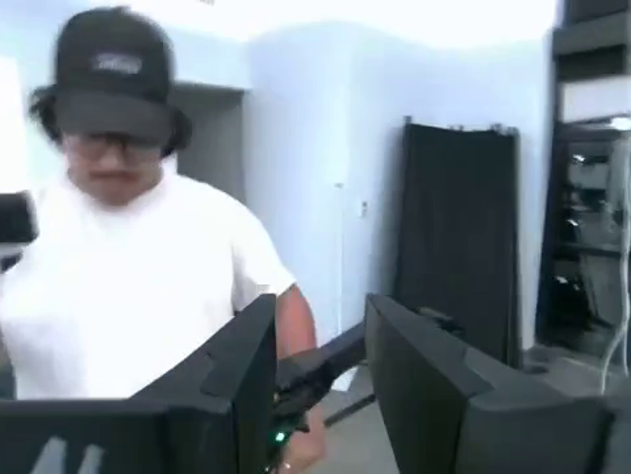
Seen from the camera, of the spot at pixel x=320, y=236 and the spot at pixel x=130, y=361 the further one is the spot at pixel x=320, y=236.
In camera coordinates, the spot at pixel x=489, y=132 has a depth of 3.29 m.
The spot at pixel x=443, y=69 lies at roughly 3.37 m from the camera.
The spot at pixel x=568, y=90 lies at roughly 3.26 m from the camera.
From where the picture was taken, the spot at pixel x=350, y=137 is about 3.02 m away.
